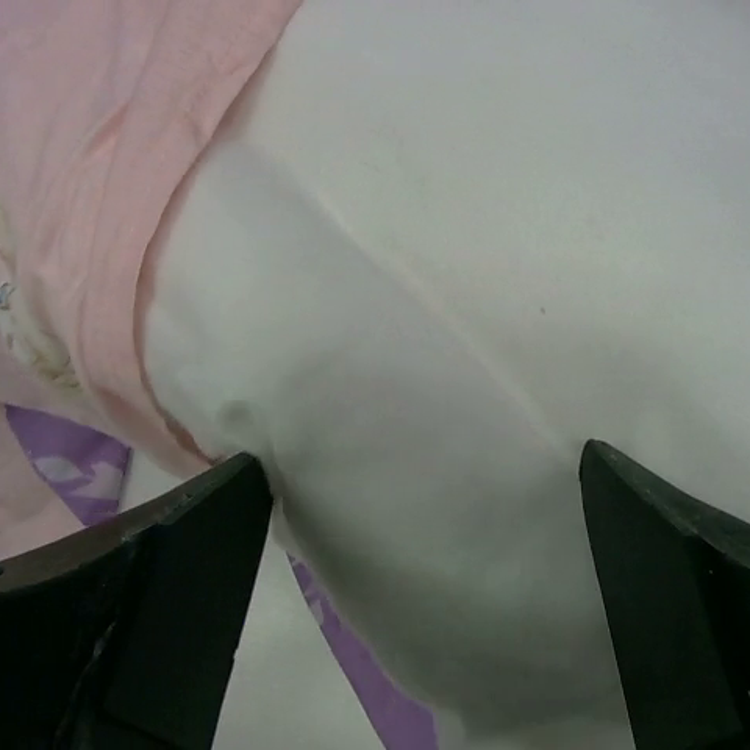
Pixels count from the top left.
Prompt: How much further along its pointing direction must the tool tip go to reach the level of the pink cloth at x=103, y=97? Give it in mm. Number only.
Response: 102

Prompt: Can you confirm the pink cloth at x=103, y=97 lies to the right of the end effector?
Response: No.

